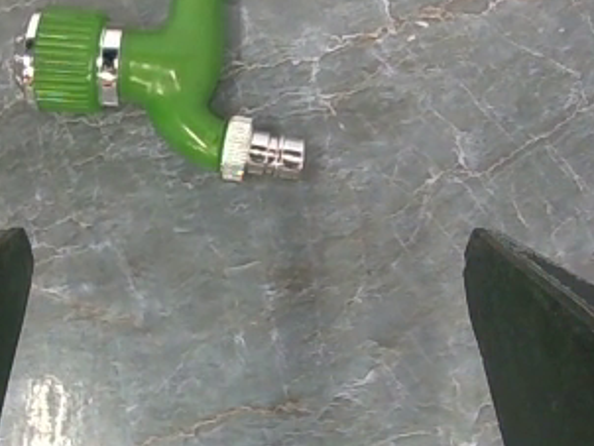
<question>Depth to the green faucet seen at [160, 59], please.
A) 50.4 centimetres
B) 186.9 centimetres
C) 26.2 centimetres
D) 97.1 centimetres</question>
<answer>C)</answer>
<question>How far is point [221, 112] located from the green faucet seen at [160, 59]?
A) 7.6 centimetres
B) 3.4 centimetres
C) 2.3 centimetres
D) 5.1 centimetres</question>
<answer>B)</answer>
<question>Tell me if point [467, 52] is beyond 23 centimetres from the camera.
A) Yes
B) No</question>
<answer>A)</answer>
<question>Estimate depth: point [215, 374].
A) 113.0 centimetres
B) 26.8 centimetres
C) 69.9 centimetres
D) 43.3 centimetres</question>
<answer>B)</answer>
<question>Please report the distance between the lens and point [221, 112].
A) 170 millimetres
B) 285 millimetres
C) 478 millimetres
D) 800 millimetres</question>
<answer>B)</answer>
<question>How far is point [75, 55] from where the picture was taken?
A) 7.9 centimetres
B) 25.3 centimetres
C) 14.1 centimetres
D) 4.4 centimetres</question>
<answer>B)</answer>
